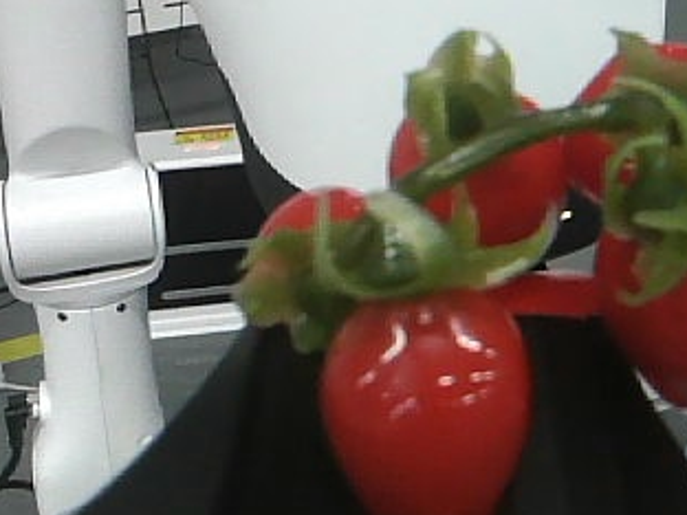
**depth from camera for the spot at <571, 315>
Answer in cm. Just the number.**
10.1

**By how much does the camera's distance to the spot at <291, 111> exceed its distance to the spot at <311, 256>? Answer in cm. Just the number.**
50.5

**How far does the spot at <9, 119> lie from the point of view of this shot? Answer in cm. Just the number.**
64.2

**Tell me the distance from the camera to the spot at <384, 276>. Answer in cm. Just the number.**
9.2

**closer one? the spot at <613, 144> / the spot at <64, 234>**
spot at <613, 144>

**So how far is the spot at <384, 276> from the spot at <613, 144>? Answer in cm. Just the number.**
2.5

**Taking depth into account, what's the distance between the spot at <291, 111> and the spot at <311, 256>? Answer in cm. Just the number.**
51.2

